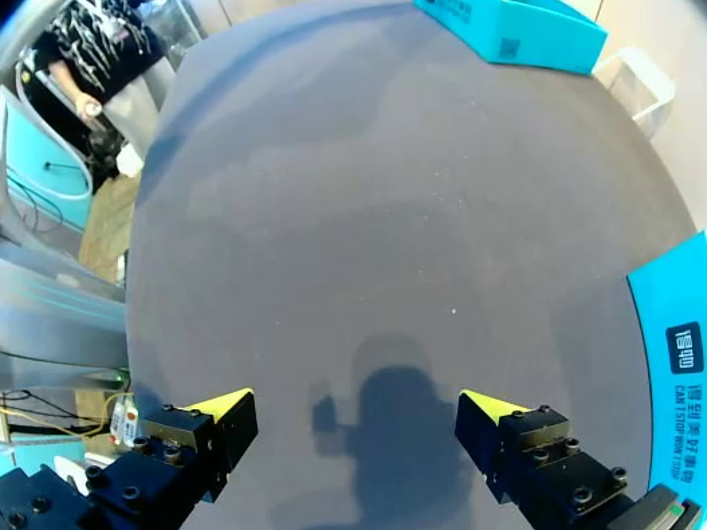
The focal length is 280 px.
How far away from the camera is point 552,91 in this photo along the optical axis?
1.093 ft

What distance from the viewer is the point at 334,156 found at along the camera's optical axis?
0.322m

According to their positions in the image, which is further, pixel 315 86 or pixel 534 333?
pixel 315 86

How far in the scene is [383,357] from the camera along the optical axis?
241 millimetres

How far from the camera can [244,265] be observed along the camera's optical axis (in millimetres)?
290

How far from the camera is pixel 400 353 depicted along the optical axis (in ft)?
0.788

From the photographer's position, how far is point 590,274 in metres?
0.234

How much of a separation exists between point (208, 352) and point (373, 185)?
253 millimetres

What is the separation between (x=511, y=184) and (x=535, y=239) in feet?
0.233

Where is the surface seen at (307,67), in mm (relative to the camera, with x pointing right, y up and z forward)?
(-80, 351, 406)

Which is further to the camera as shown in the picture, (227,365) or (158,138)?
(158,138)

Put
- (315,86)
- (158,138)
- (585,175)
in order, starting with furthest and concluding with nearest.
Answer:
(158,138)
(315,86)
(585,175)

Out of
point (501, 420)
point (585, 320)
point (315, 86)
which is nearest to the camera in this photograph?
point (501, 420)

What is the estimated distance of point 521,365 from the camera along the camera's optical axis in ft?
0.719

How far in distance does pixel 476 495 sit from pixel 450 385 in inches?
4.80

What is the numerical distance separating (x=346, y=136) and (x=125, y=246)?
1731mm

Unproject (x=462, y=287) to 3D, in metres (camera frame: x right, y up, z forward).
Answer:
(0.102, -0.020, 0.252)

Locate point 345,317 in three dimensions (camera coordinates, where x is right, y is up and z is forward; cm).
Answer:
(-0.7, -4.8, 25.7)

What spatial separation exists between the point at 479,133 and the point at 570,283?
21.3cm

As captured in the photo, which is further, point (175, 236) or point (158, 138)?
point (158, 138)

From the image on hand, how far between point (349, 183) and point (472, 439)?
27.5 centimetres

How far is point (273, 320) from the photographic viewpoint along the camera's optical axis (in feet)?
0.873

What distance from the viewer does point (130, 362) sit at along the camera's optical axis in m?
0.272
